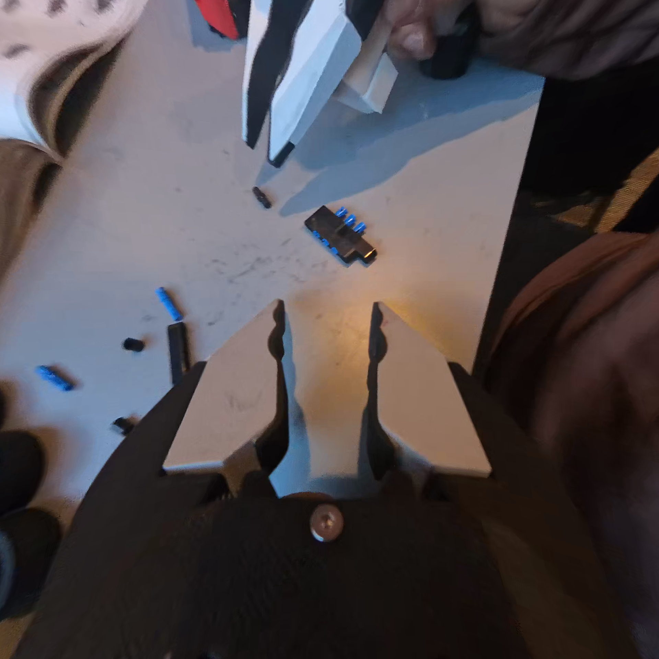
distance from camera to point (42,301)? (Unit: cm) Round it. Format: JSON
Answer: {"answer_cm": 18}
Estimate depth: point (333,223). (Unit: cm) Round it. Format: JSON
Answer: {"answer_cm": 17}
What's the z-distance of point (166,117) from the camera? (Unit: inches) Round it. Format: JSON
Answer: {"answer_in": 8}
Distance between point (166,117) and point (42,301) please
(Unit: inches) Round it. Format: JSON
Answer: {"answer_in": 6}
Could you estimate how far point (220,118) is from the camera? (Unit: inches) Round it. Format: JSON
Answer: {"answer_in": 8}
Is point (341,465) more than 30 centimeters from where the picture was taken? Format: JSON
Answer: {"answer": false}
